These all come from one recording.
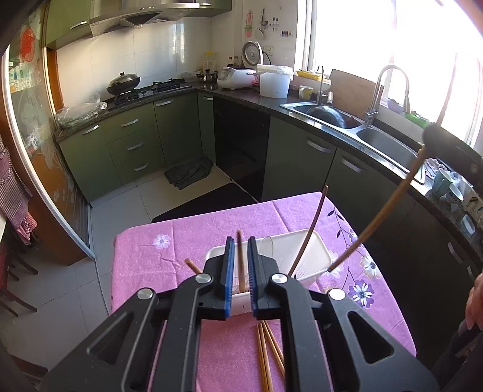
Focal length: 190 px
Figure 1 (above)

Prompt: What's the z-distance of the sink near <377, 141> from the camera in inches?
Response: Close to 31.6 inches.

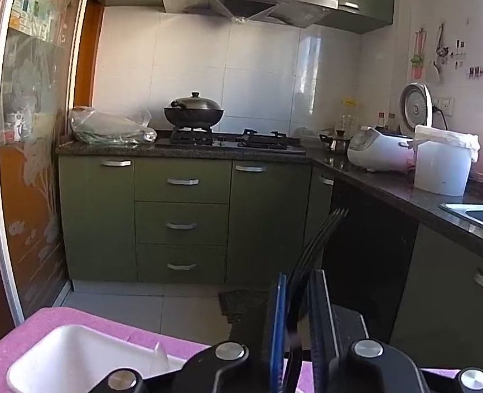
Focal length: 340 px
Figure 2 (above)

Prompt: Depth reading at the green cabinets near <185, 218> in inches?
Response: Around 66.6 inches.

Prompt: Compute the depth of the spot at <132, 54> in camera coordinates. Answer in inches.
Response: Estimated at 76.7 inches.

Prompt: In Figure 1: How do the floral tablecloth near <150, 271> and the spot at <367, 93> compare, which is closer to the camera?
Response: Going with the floral tablecloth near <150, 271>.

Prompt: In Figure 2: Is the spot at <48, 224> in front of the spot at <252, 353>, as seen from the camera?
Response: No.

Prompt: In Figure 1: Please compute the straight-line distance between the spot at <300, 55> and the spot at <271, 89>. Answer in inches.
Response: 21.6 inches or so.

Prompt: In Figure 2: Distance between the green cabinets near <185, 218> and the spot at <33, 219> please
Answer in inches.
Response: About 29.5 inches apart.

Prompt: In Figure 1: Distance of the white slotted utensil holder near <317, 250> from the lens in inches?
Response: Somewhere near 8.5 inches.

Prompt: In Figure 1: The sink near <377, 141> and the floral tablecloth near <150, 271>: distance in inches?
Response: Straight line: 46.0 inches.

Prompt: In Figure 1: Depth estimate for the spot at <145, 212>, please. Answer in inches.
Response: Its depth is about 55.1 inches.

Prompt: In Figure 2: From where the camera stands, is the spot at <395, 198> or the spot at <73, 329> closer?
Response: The nearer one is the spot at <73, 329>.

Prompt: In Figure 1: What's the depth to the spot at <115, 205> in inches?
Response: 56.2 inches, roughly.

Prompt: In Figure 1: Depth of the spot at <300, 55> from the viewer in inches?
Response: Maybe 43.9 inches.

